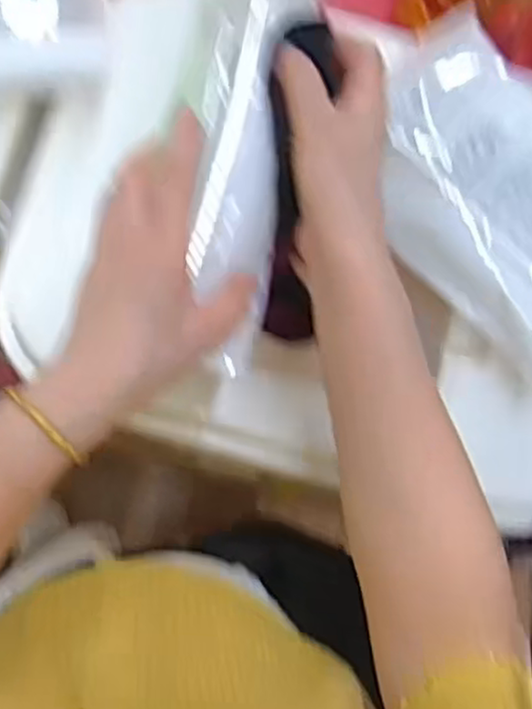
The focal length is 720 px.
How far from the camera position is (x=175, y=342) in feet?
1.14

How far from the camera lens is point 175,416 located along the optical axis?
0.51m

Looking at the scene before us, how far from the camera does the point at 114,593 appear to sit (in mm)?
406

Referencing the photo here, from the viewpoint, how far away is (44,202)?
0.53 metres

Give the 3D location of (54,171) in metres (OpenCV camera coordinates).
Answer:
(-0.160, -0.135, 0.531)

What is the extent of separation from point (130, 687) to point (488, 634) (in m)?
0.18

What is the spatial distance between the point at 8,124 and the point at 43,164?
3.6 centimetres

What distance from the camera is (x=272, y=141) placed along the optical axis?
38.5 centimetres

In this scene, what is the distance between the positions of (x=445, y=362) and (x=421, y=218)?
107 mm

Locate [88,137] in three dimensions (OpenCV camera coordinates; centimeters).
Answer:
(-13.4, -15.9, 53.4)

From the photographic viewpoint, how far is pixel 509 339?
0.50 m

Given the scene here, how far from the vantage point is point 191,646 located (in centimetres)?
36.7

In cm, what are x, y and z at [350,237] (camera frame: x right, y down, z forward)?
(4.0, -5.8, 37.5)

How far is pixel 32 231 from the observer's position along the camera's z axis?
53.3 cm

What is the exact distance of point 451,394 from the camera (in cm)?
53.7

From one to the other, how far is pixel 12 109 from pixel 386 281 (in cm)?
30.3
